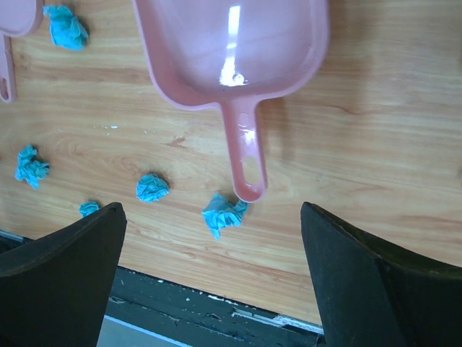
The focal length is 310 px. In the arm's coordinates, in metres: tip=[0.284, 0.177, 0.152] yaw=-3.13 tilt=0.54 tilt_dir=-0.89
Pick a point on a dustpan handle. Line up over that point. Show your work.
Dustpan handle: at (244, 147)
Spot straight below the gripper: (254, 137)
Error right in the picture: about -0.008 m
Error up in the picture: about -0.010 m
Picture right, in the arm's axes = (cos(yaw), sin(yaw)) = (cos(-3.13), sin(-3.13)) = (-1.000, -0.012)
Picture up, in the arm's axes = (-sin(yaw), cos(yaw)) = (0.012, -1.000)
Move = error right * picture right + error up * picture up = -0.008 * (-1.000, -0.012) + (-0.010) * (0.012, -1.000) = (0.008, 0.010) m
New position = tip + move = (0.284, 0.177) + (0.008, 0.010) = (0.292, 0.187) m
Length of the move = sqrt(0.008^2 + 0.010^2) = 0.013 m
Lined up before the move (within 0.02 m)? 0.013 < 0.02, so yes
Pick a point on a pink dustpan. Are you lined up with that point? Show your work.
Pink dustpan: at (235, 50)
Spot straight below the gripper: (254, 137)
Error right in the picture: about -0.026 m
Error up in the picture: about 0.058 m
Picture right, in the arm's axes = (cos(yaw), sin(yaw)) = (cos(-3.13), sin(-3.13)) = (-1.000, -0.012)
Picture up, in the arm's axes = (-sin(yaw), cos(yaw)) = (0.012, -1.000)
Move = error right * picture right + error up * picture up = -0.026 * (-1.000, -0.012) + 0.058 * (0.012, -1.000) = (0.027, -0.058) m
New position = tip + move = (0.284, 0.177) + (0.027, -0.058) = (0.311, 0.119) m
Length of the move = sqrt(0.027^2 + (-0.058)^2) = 0.064 m
Lined up (within 0.02 m)? 0.064 >= 0.02, so no
